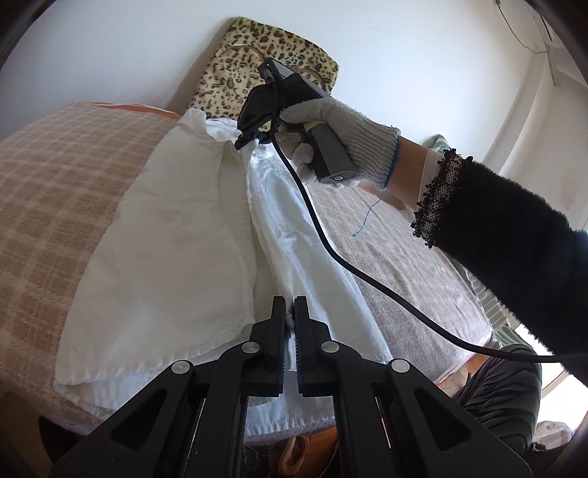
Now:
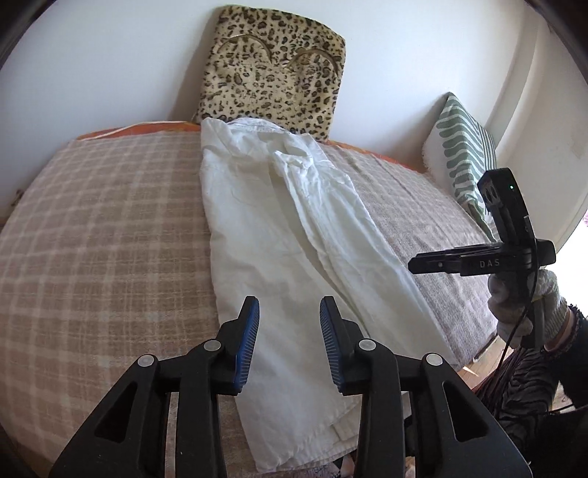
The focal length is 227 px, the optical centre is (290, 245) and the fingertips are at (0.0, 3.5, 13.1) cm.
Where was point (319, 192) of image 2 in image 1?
[266, 173]
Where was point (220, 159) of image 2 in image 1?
[184, 133]
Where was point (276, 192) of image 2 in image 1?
[221, 164]
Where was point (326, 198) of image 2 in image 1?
[271, 177]
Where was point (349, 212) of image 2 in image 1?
[290, 190]
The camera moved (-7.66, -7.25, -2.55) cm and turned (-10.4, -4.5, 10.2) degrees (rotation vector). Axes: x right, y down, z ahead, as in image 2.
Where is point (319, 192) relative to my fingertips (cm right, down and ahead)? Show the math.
In image 1: (266, 173)
Lens distortion: small
With the camera's turn undone = (266, 173) rotated by (10.4, 4.5, -10.2) degrees = (266, 130)
Disparity in y = 130 - 192 = -62 px
Pixels from centre = 130 - 245 = -115 px
Depth = (focal length * move down - pixels from centre * move ahead) / disparity = (227 * (-7.25) - (-115) * (-2.55)) / (-62) = (-1645.75 - 293.25) / (-62) = -1939 / (-62) = 31.3 cm
Right of the camera ≈ 4.1 cm
Down from the camera ≈ -7.5 cm
From the fingertips = (right, down, depth) - fingertips = (4.1, -7.5, 31.3) - (0.0, 3.5, 13.1) = (4.1, -11.0, 18.2) cm
Between the fingers? no
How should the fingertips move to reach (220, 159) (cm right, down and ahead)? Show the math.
In image 1: (184, 133)
Lens distortion: too large to triangulate
Depth ≈ 31.0 cm
Right of the camera ≈ -10.5 cm
Down from the camera ≈ -12.8 cm
From the fingertips = (right, down, depth) - fingertips = (-10.5, -12.8, 31.0) - (0.0, 3.5, 13.1) = (-10.5, -16.3, 17.9) cm
Between the fingers? no
